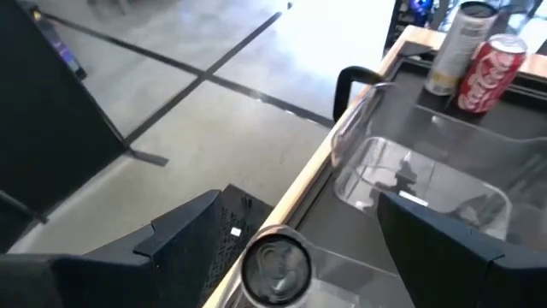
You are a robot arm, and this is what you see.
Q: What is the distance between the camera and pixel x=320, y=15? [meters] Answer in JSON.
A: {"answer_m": 2.53}
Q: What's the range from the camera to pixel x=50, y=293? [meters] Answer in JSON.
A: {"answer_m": 0.04}
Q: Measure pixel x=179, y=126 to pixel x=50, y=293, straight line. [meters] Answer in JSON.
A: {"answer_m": 1.81}
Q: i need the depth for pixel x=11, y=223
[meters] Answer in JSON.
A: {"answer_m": 1.26}
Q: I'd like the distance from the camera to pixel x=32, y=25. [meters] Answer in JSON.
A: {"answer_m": 1.02}
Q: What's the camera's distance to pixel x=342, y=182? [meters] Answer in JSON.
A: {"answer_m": 0.43}
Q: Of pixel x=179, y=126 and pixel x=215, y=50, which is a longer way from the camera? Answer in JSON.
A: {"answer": "pixel x=215, y=50"}
